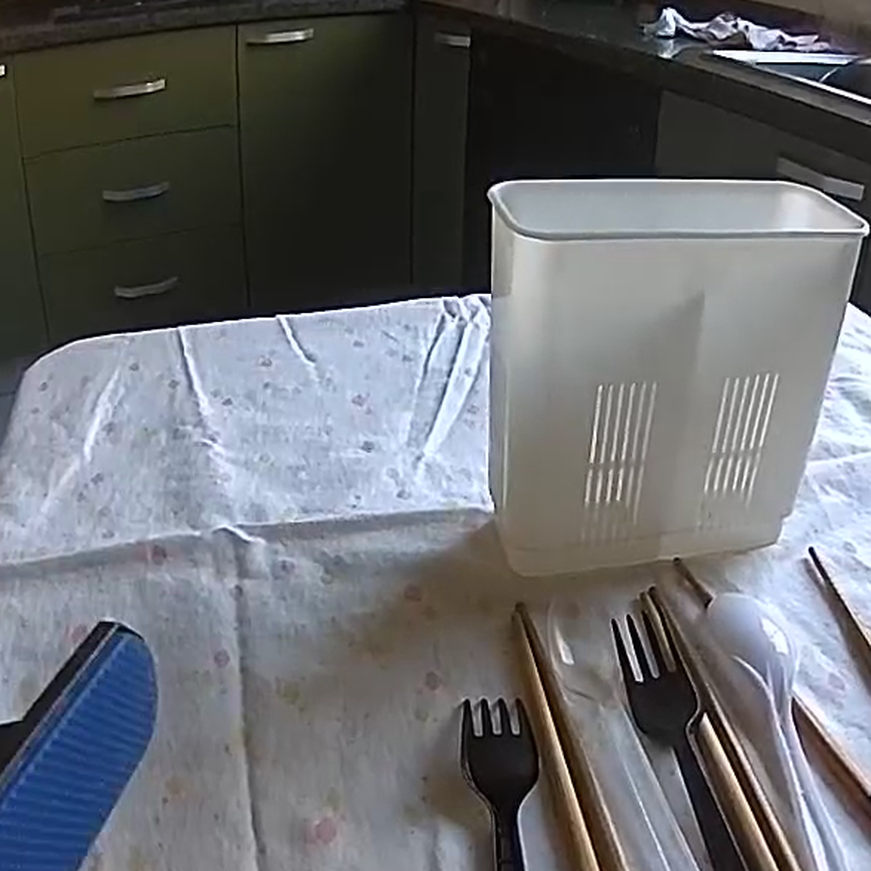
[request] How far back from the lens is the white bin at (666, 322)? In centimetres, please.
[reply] 33.5 cm
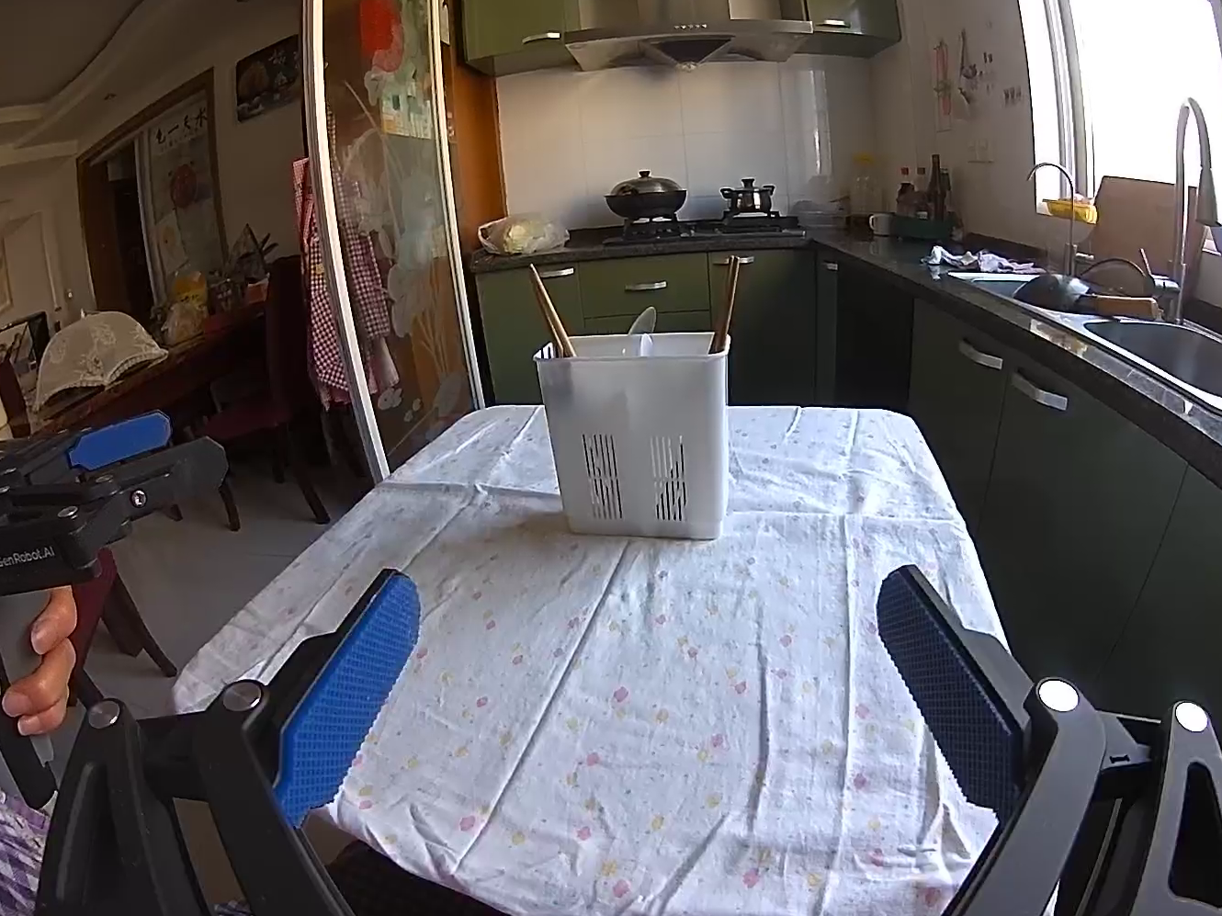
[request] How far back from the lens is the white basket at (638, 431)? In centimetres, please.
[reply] 41.9 cm
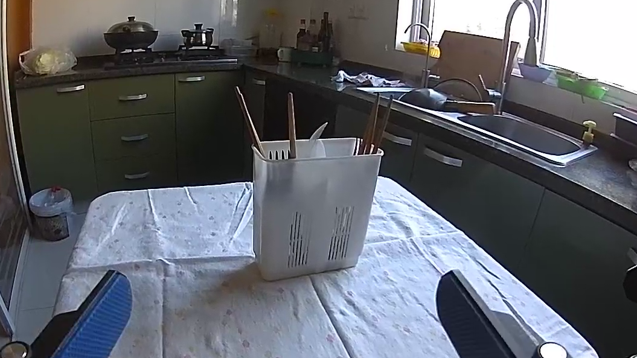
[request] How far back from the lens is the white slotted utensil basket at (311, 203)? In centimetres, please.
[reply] 40.5 cm
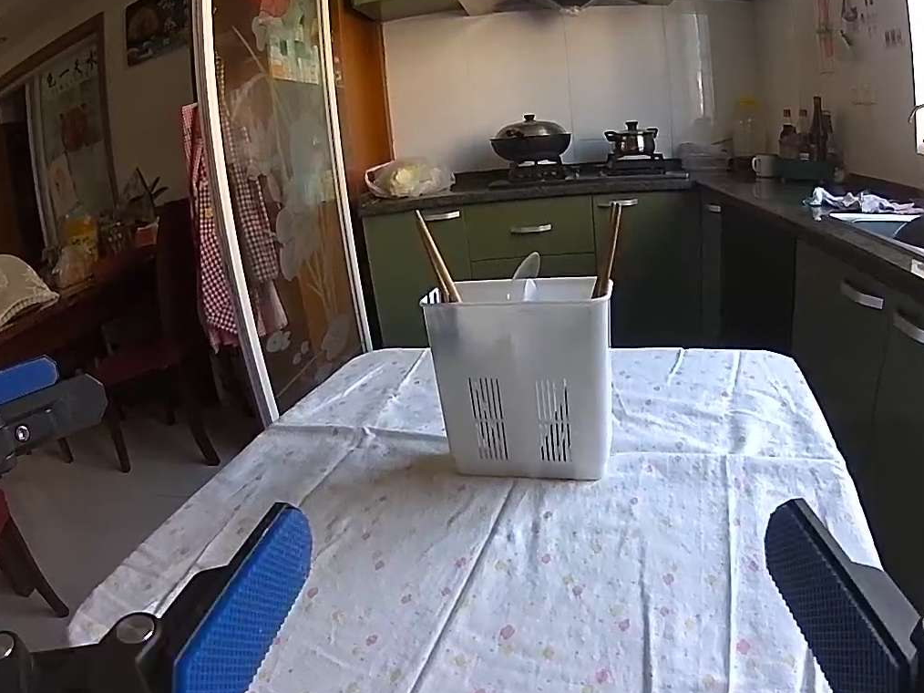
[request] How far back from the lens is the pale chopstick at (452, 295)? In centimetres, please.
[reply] 45.6 cm
